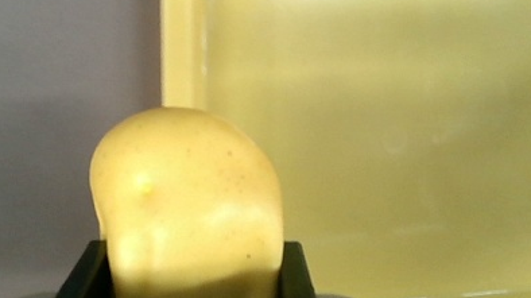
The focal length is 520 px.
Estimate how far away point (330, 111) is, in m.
0.31
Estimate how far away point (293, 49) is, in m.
0.30
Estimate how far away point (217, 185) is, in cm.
13.3
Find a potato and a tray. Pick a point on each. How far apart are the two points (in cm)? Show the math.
Potato: pixel (186, 192), depth ≈ 13.2 cm
Tray: pixel (434, 60), depth ≈ 31.0 cm
Difference in the image plane ≈ 14.1 cm
Depth difference = 31.0 - 13.2 = 17.8 cm
Straight-line distance = √(difference in the image plane² + depth difference²) = √(14.1² + 17.8²) = 22.7 cm
